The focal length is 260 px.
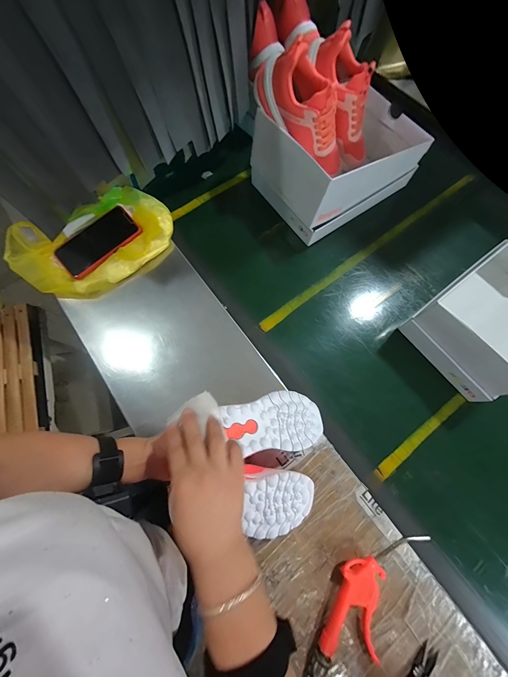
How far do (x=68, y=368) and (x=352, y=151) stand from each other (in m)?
1.150

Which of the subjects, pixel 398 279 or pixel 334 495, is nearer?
pixel 334 495

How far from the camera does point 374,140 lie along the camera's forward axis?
644 mm

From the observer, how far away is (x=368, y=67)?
0.458 m

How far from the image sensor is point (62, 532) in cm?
18.6

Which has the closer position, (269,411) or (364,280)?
(269,411)

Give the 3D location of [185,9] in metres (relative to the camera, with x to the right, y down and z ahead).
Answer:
(-0.106, -0.505, 0.392)

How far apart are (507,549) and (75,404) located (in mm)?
1227

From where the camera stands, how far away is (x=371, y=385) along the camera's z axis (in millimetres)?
505

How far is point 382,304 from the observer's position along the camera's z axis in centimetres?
55.2

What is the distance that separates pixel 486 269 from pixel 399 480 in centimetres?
49.8

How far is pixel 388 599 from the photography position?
0.386 m

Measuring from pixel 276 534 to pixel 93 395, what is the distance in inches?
35.51

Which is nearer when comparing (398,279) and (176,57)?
(176,57)

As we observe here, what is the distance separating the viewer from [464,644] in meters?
0.374

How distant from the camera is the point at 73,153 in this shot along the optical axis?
479 millimetres

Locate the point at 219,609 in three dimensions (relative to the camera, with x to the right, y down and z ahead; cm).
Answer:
(-2.9, 22.9, 21.6)

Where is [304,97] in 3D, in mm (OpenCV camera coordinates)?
(94, -447, 474)

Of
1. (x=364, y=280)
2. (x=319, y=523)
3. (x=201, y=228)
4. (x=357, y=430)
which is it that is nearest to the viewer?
(x=319, y=523)

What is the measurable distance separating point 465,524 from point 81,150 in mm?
982

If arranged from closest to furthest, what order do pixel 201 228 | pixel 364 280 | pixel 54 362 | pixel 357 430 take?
pixel 357 430 → pixel 364 280 → pixel 201 228 → pixel 54 362

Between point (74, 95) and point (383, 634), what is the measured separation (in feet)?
3.105

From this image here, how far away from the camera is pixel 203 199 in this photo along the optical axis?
62.7 cm
